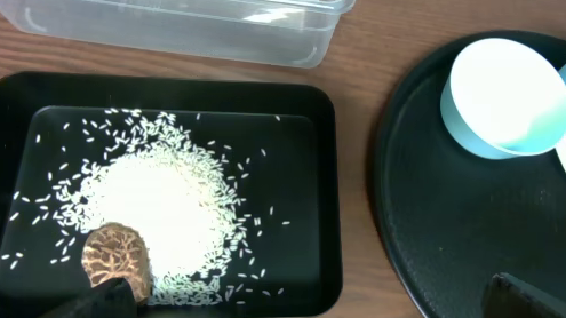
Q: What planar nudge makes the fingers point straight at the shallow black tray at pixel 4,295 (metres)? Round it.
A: 0.22 left, 0.13 down
